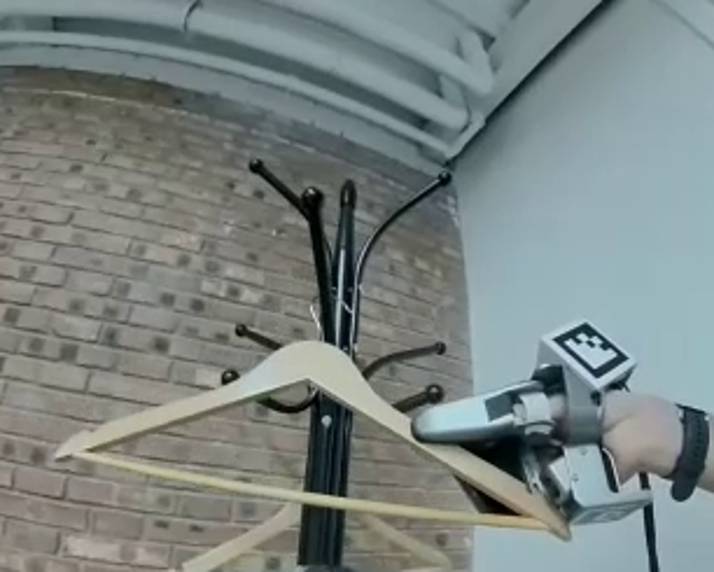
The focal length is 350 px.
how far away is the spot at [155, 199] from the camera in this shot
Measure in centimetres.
89.7 cm
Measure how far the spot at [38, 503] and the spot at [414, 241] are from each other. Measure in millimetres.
1284 mm
